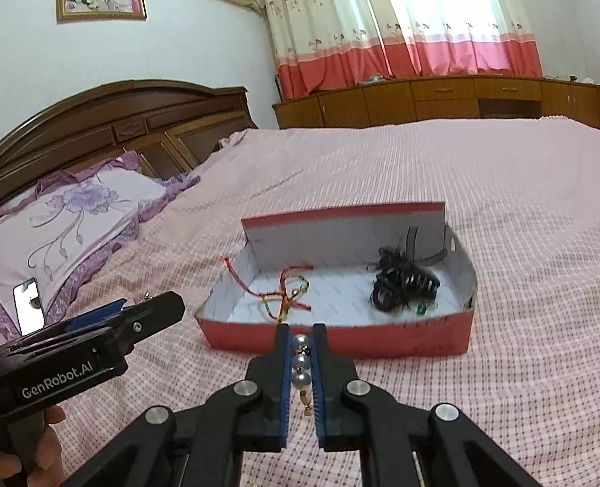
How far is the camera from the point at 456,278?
284 millimetres

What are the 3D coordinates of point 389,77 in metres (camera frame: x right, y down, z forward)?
(0.719, -1.347, 1.991)

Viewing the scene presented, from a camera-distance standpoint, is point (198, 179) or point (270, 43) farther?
point (270, 43)

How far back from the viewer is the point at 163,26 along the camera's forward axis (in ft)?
3.75

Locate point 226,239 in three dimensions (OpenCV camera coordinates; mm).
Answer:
(-139, -9, 538)

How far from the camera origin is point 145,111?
1.08 metres

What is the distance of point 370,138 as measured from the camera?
3.301 feet

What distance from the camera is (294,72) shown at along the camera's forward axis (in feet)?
7.18

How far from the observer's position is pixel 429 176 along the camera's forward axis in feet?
1.88

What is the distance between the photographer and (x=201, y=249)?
531 millimetres

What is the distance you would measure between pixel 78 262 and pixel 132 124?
78.5 cm

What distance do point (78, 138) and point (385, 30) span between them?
2.27m

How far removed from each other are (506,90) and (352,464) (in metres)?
2.37

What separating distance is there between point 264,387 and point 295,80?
2.58 m

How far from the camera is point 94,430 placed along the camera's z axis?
19.7 centimetres

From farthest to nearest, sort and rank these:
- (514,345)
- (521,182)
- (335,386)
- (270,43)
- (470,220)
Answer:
(270,43) > (521,182) > (470,220) > (514,345) > (335,386)

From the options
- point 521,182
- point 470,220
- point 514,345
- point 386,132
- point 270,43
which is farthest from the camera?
point 270,43

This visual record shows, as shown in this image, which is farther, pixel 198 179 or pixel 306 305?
pixel 198 179

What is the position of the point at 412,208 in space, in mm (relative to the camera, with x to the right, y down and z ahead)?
(131, -41, 320)

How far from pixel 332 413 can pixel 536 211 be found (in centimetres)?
47.6

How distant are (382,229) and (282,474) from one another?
0.28 meters

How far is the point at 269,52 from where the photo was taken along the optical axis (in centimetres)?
217.3

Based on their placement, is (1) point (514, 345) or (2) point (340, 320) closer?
(1) point (514, 345)
